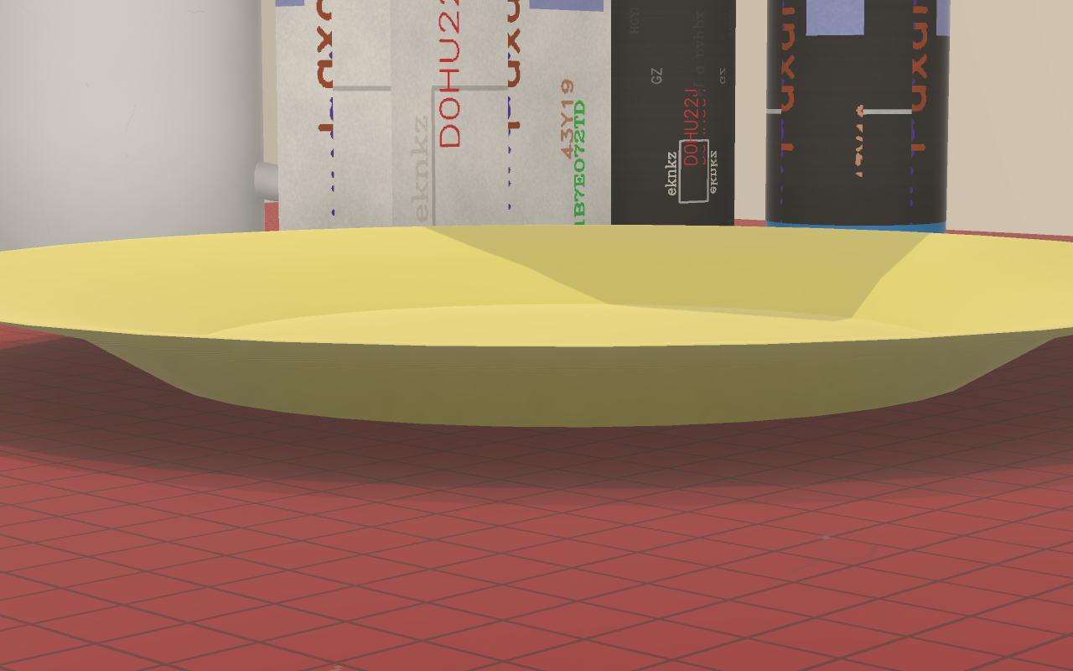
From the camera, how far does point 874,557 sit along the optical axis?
223 millimetres

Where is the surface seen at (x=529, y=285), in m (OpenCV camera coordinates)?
(-0.001, -0.010, 0.449)

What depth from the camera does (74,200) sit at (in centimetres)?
54.8

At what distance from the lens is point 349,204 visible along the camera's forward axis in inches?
19.89

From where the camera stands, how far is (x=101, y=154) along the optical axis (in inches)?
21.55

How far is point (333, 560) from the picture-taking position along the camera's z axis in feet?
0.729

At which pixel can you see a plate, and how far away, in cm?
(553, 307), 43.4 cm

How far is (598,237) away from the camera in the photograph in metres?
0.476

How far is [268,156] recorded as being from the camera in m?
5.175

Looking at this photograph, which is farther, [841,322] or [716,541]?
[841,322]

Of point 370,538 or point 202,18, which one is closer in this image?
point 370,538

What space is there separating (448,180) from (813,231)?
0.092 meters

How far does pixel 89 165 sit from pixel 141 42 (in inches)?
1.32

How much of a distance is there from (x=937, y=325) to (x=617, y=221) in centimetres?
19.9

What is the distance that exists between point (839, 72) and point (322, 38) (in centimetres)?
12.1

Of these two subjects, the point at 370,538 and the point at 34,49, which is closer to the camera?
the point at 370,538

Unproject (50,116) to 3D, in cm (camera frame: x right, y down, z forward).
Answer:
(-12.2, -5.5, 54.7)

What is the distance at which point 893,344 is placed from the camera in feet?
0.897
